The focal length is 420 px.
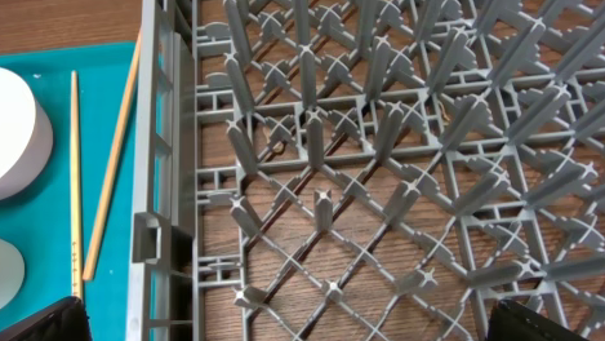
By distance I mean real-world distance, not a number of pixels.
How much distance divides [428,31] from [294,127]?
0.468ft

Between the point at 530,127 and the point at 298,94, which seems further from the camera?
the point at 298,94

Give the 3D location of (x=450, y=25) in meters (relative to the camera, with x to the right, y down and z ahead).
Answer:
(0.133, -0.131, 0.379)

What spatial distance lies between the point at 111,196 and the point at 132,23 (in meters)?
0.187

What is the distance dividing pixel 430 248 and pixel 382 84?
133 millimetres

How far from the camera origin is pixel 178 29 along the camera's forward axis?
0.353m

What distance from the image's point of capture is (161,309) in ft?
0.844

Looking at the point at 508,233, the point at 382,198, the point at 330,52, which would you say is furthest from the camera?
the point at 330,52

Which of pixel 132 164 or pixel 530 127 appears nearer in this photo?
pixel 530 127

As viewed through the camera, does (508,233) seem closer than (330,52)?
Yes

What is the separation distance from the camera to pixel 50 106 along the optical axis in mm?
389

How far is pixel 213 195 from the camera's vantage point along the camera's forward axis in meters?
0.331

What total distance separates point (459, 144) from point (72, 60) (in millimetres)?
363

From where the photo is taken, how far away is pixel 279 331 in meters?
0.309

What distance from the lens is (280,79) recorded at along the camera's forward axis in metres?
0.363

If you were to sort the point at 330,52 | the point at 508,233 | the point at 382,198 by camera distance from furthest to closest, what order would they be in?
the point at 330,52, the point at 382,198, the point at 508,233

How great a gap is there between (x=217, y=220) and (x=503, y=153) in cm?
23.5

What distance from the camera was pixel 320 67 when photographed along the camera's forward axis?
1.226 feet

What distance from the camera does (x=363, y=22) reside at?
13.40 inches

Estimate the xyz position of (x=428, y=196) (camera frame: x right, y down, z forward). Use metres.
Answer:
(0.100, 0.021, 0.336)

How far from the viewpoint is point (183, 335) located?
29.0 centimetres

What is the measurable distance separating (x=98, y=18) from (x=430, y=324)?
16.70 inches

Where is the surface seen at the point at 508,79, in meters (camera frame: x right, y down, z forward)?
(0.173, -0.076, 0.355)
